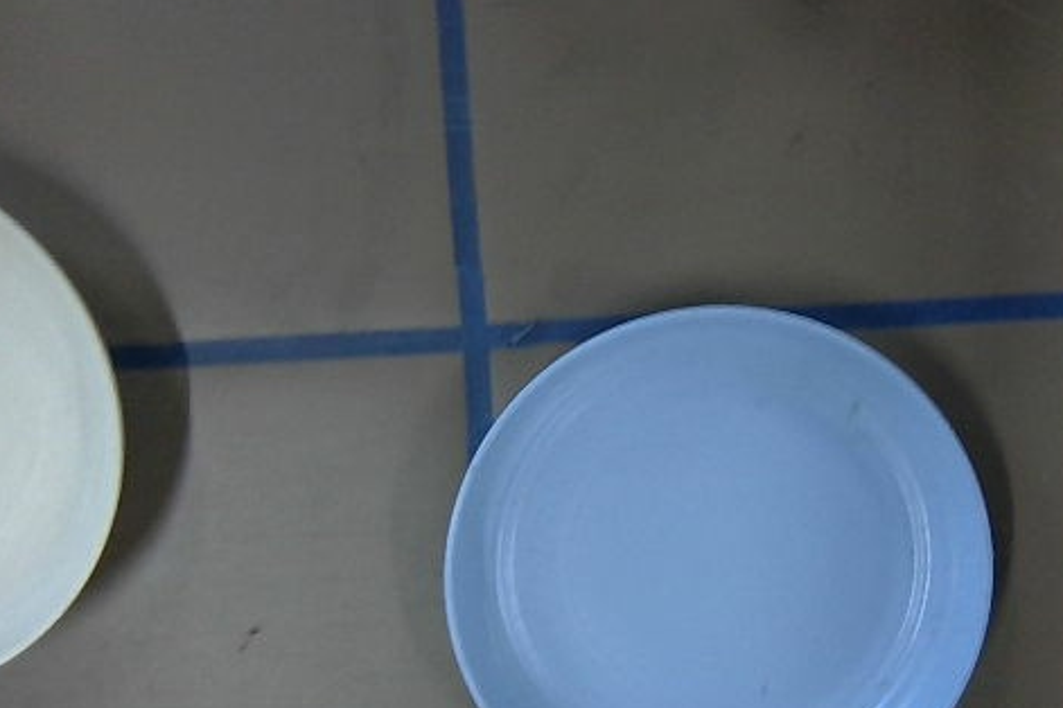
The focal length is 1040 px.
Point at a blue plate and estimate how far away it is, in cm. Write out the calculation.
Pixel: (721, 555)
Edge pixels: (447, 573), (991, 573)
Size in pixels = 991 - 447 = 544 px
Physical size ≈ 20.3 cm
Depth = focal length × physical size / size in pixels = 1040 × 20.3 / 544 = 38.8 cm
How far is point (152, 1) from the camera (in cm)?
38.5
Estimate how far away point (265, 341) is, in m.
0.400
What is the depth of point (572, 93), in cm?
38.8
